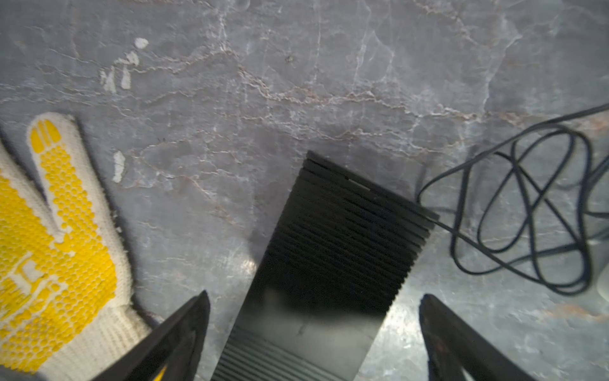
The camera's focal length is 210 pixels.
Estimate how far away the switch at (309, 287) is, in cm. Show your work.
Real size: about 6.4 cm
Edge pixels: (259, 265), (384, 319)
Apparent size = sqrt((384 - 259)^2 + (319 - 265)^2) = 136 px
Depth = focal length * real size / apparent size = 210 * 6.4 / 136 = 9.9 cm
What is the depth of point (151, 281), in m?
0.135
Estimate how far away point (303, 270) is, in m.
0.102
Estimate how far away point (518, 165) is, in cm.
11.8
